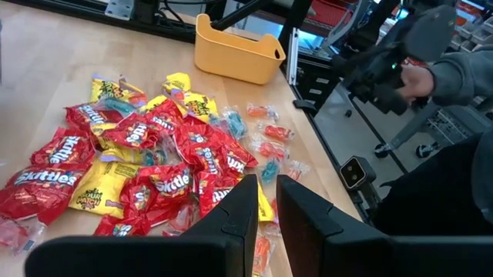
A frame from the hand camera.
What's nearer the fingertips, the yellow packet near (96,193) or the red candy packet near (69,149)?
Answer:
yellow packet
